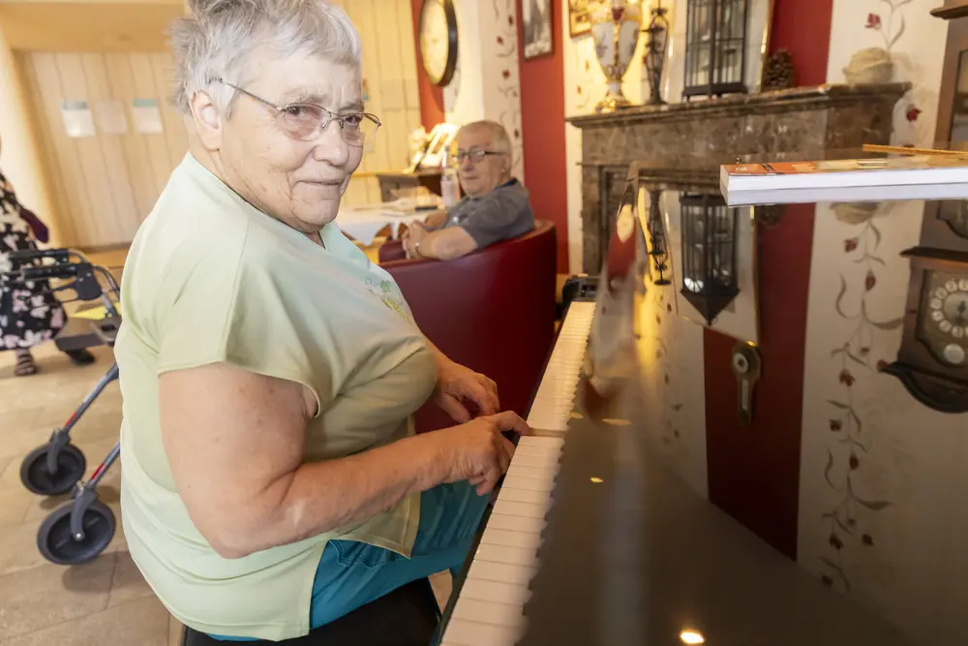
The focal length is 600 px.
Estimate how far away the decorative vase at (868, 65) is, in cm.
197.6
